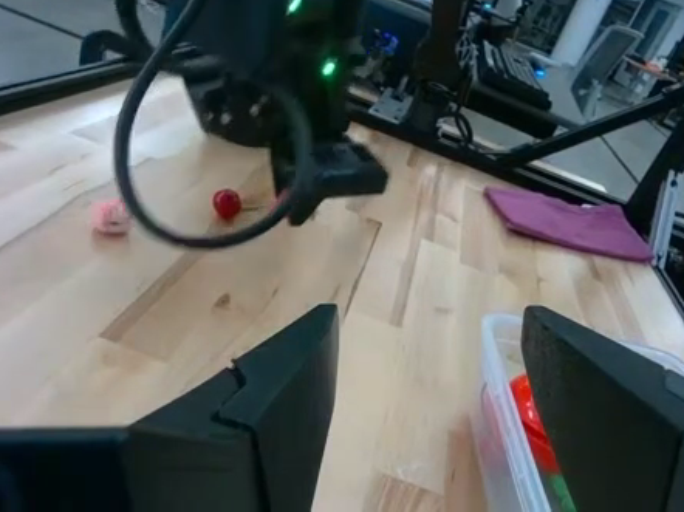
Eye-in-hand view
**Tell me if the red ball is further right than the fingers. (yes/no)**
no

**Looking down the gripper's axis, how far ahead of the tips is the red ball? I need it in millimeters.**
320 mm forward.

